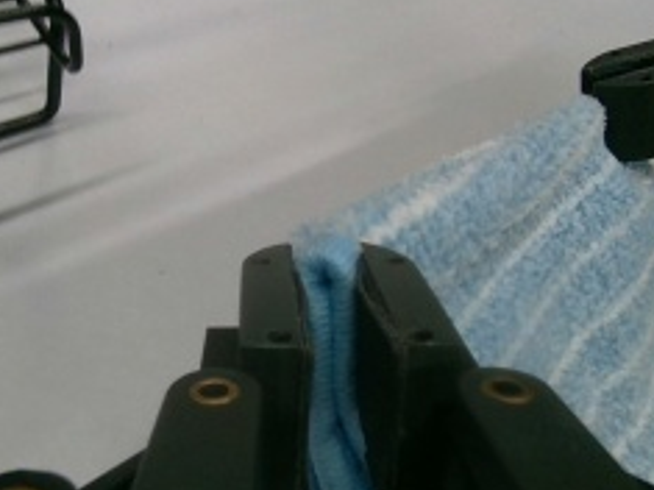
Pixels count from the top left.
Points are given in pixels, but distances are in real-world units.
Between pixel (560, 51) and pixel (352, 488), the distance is 0.287 meters.
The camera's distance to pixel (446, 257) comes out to 0.132 meters.
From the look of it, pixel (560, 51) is 0.320 meters from the camera.
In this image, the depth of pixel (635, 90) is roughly 0.167 meters.
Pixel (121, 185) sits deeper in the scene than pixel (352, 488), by 0.085 meters.
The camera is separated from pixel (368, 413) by 0.089 meters.
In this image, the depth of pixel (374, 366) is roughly 0.087 meters.
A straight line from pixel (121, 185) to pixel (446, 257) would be 0.101 meters long.
